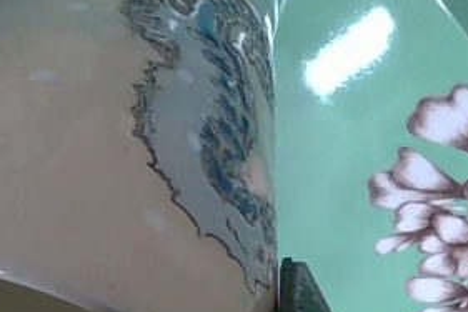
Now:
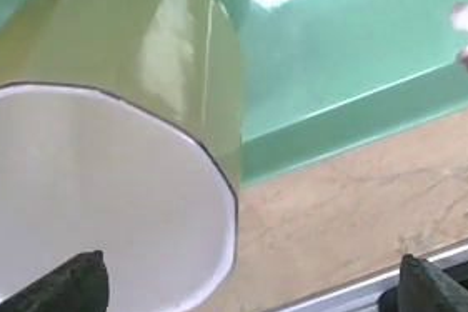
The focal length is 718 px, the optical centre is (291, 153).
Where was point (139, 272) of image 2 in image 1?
out of view
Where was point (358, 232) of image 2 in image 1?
out of view
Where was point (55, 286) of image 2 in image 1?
on the gripper
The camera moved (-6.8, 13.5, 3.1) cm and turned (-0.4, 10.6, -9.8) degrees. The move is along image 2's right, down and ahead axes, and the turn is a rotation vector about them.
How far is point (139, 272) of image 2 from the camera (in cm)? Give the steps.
Match in image 1: out of view, so can't triangulate
Depth by eye ≈ 20.6 cm
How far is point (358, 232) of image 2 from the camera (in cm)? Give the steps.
Match in image 1: out of view, so can't triangulate
Depth by eye ≈ 33.9 cm
